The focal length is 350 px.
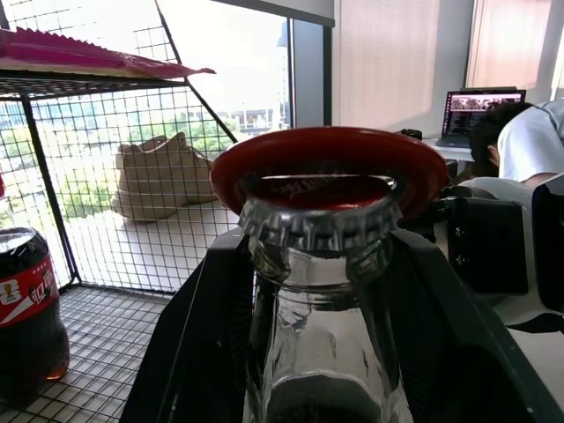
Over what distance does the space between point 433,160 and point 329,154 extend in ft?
0.060

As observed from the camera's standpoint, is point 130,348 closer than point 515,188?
No

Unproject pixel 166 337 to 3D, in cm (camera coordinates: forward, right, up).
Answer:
(6.1, -2.1, -2.3)

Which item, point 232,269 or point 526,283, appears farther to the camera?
point 526,283

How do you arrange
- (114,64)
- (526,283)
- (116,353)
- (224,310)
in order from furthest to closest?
(116,353), (114,64), (526,283), (224,310)

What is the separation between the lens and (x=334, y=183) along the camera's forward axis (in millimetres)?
72

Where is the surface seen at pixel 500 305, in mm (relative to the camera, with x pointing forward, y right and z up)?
(142, 90, -40)

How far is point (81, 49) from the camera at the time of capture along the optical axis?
0.176m

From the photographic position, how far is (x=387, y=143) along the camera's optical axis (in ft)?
0.198

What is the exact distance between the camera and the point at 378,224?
6.9 cm

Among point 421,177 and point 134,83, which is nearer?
point 421,177

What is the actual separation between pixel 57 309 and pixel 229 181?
0.246m

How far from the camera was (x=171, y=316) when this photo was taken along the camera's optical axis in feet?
0.214

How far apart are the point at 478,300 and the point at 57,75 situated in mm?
222

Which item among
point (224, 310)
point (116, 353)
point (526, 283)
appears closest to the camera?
point (224, 310)

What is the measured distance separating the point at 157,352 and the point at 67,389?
9.76 inches

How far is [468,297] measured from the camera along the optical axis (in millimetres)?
64

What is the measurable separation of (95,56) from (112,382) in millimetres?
218

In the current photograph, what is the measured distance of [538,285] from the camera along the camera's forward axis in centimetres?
12.7

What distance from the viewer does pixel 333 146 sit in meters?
0.063

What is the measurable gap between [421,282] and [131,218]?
1.824ft

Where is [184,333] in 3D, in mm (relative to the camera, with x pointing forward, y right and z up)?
(61, -17, -22)

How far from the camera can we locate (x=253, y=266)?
8.6 cm
